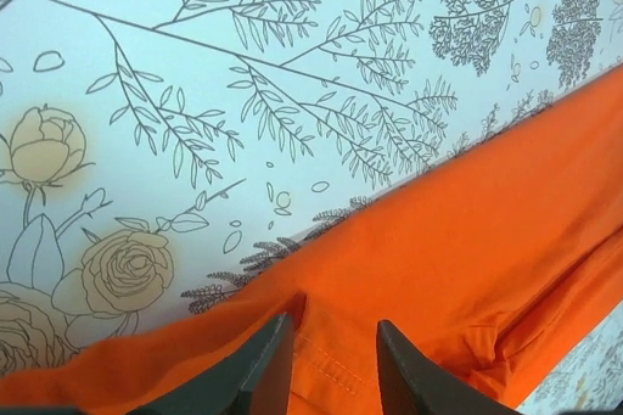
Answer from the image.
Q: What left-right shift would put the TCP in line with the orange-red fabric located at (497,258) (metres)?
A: Right 0.093 m
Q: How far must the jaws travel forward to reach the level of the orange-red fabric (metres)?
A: ~0.096 m
